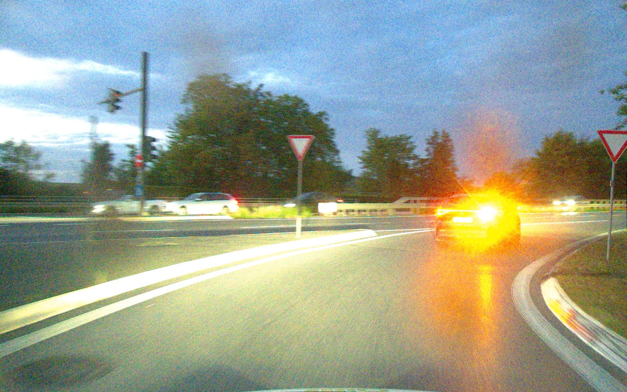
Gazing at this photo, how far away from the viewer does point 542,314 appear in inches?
288

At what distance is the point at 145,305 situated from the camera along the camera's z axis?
7049 mm

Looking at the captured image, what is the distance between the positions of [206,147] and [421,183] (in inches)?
1379

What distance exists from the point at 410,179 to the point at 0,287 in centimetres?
7036

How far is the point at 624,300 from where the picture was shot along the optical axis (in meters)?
7.39

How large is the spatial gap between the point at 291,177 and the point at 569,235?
39.7 metres

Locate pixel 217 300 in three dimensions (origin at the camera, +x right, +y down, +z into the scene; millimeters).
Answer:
(-1455, 1464, 7536)

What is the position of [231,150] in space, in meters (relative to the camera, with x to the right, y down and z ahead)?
(-8.32, -3.88, 50.06)

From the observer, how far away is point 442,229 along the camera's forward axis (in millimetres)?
14615

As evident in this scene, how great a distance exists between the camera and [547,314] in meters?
7.28

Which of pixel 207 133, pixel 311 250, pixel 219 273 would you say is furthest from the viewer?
pixel 207 133

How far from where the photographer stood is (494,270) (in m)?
11.4

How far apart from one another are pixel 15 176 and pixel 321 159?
29535 mm

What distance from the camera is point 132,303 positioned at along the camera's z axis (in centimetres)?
715

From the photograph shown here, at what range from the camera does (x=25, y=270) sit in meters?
8.56

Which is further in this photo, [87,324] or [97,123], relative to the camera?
[97,123]

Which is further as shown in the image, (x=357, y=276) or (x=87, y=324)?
(x=357, y=276)

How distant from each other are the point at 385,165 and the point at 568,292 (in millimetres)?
67905

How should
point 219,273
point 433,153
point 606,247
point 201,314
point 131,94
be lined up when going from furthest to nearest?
point 433,153 → point 131,94 → point 606,247 → point 219,273 → point 201,314

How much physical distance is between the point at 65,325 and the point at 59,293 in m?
0.92

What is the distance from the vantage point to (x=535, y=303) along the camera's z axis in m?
8.09

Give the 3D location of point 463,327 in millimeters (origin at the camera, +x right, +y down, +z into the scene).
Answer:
(1762, 1561, 6424)

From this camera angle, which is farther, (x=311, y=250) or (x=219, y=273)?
(x=311, y=250)
